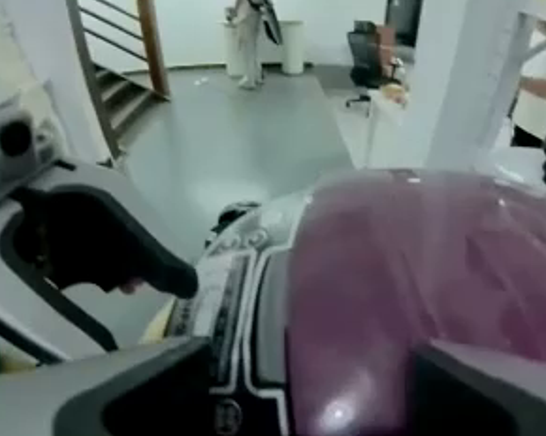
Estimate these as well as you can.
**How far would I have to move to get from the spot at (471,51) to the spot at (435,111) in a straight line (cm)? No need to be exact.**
Approx. 20 centimetres.

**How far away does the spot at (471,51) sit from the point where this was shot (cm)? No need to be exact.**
Approx. 54 centimetres.

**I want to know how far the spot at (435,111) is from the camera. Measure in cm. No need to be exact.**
Approx. 70 centimetres.

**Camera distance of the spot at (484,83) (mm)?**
Approx. 573 millimetres.

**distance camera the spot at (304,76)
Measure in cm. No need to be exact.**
Approx. 370 centimetres.

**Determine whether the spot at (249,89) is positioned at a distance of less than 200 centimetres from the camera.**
No.

